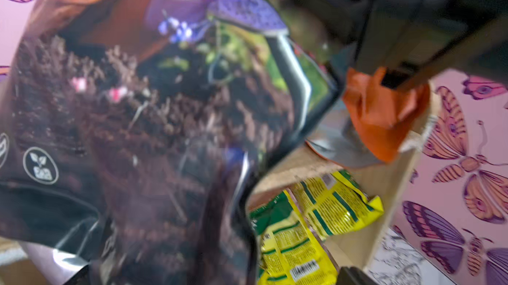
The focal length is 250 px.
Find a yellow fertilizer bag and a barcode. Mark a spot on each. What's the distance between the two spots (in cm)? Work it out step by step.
Yellow fertilizer bag: pixel (336, 207), depth ≈ 34.6 cm
Barcode: pixel (302, 270), depth ≈ 32.6 cm
Offset across the image ≈ 9.1 cm
Depth offset = 34.6 - 32.6 = 2.0 cm
Total distance = √(offset across the image² + depth offset²) = √(9.1² + 2.0²) = 9.3 cm
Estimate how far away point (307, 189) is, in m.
0.388
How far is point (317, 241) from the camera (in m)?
0.345
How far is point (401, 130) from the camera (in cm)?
17.7
